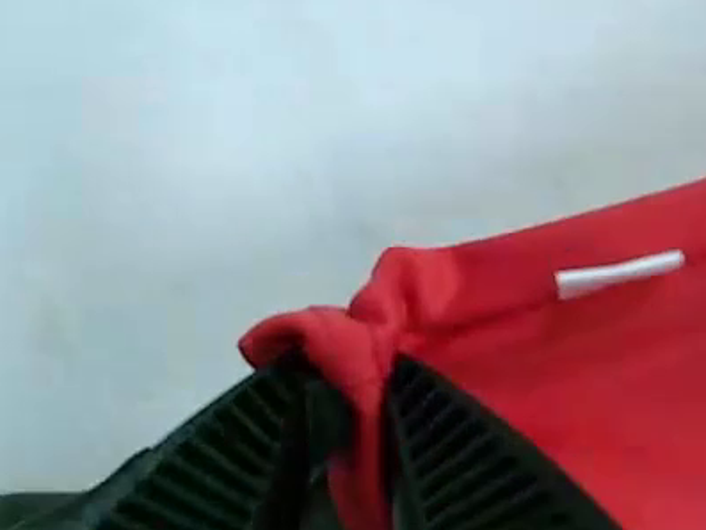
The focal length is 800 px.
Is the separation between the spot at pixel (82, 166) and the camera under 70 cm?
Yes.
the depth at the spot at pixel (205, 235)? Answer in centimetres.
That's 27.4 cm.
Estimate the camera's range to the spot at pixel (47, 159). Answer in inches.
Close to 11.8 in.
